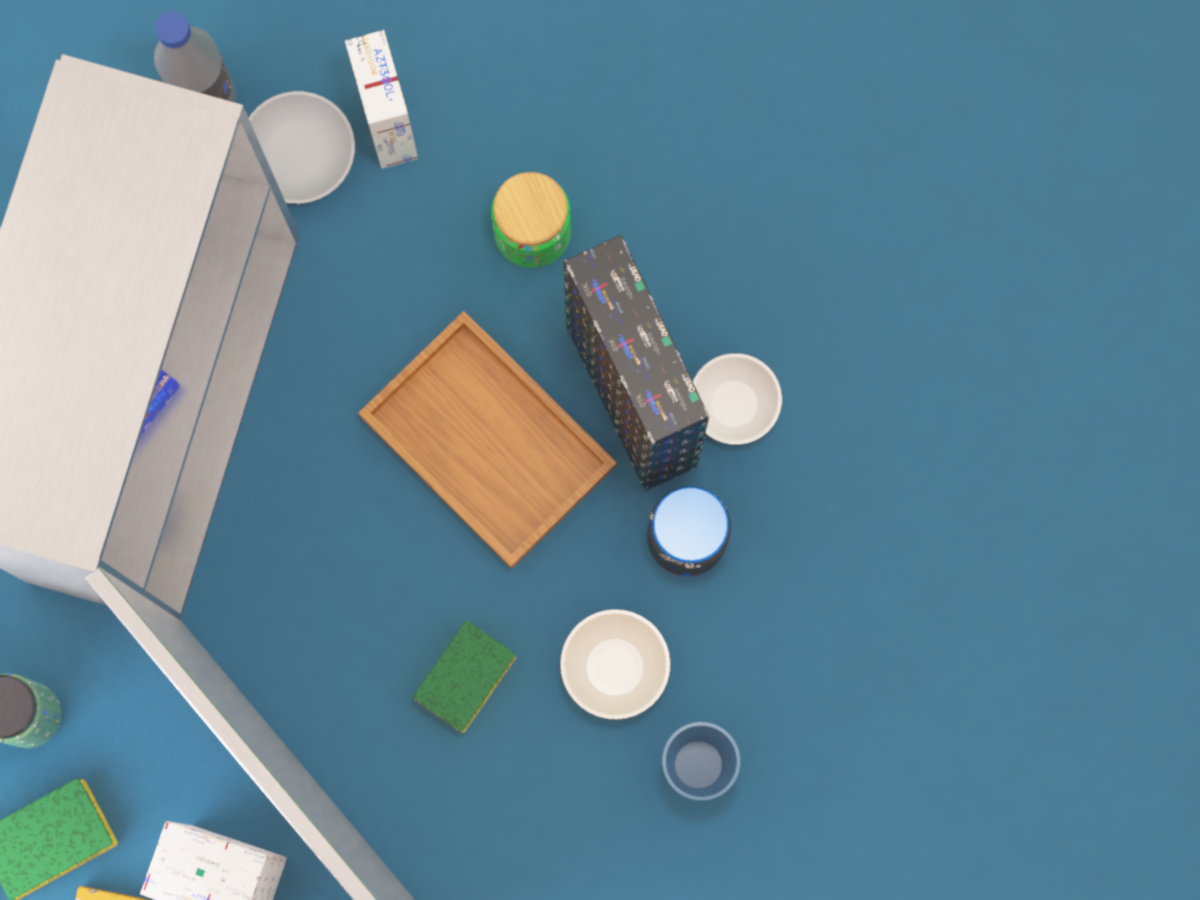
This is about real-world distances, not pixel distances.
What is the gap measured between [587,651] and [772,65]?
607 mm

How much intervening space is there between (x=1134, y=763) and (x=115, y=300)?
1.073 metres

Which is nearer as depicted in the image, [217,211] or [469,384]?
[217,211]

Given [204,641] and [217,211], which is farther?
[204,641]

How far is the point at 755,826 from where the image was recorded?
272.0cm

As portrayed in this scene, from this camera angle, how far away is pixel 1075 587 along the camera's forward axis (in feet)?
9.040

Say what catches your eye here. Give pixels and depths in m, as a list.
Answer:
- bowl (304, 144): 2.815 m

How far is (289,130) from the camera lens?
110.93 inches

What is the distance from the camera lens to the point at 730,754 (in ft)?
8.788

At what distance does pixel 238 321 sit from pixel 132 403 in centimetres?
48.6

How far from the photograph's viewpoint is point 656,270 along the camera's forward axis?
9.191 feet

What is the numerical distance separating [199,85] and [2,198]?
0.855 feet

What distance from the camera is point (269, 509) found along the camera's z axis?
276.5 centimetres

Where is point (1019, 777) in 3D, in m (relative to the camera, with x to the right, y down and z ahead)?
(0.398, 0.311, 2.728)

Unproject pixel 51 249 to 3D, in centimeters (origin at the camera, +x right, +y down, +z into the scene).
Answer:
(-44.3, -16.2, 232.3)

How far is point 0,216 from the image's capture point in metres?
2.808

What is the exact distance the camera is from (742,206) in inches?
110.69
